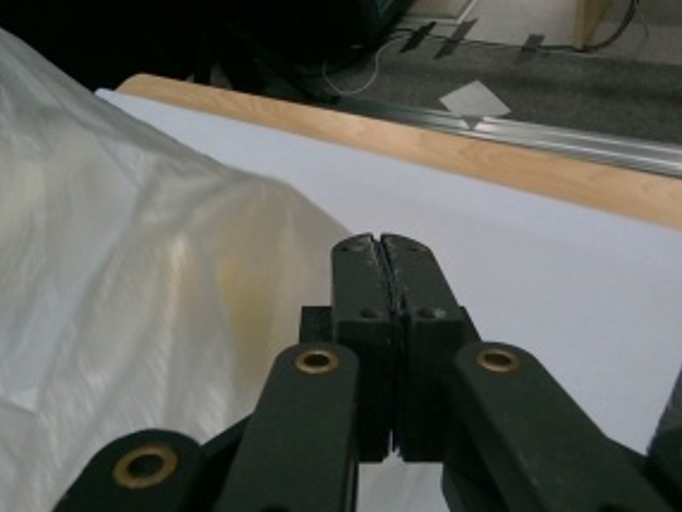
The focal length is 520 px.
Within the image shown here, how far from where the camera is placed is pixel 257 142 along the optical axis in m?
0.597

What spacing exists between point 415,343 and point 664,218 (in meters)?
0.414

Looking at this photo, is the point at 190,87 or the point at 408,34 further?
the point at 408,34

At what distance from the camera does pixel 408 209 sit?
1.551ft

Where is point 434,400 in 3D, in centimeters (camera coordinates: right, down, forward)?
(1.5, 2.3, 8.1)

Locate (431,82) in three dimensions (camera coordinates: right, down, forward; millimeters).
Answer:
(297, -566, 1702)

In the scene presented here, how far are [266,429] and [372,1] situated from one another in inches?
76.88

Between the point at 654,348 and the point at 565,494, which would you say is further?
the point at 654,348

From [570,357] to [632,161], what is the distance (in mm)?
1145

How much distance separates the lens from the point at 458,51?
176.2 centimetres

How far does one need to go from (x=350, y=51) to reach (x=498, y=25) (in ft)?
1.724

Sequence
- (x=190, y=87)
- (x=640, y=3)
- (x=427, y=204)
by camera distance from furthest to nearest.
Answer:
(x=640, y=3)
(x=190, y=87)
(x=427, y=204)

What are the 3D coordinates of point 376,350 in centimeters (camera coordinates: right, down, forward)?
(0.6, 1.5, 8.2)

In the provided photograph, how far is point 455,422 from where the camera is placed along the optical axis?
0.245 ft

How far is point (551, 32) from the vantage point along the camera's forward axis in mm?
1648

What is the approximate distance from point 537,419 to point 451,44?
1.919 metres

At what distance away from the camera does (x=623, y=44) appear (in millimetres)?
1535

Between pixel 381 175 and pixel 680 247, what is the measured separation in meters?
0.257

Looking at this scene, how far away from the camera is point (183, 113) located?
0.683 metres

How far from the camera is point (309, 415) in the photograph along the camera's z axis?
6.3cm

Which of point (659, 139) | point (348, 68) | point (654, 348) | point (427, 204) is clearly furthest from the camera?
point (348, 68)

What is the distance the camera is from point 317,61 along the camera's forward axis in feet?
6.434

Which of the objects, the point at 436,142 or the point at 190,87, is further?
the point at 190,87
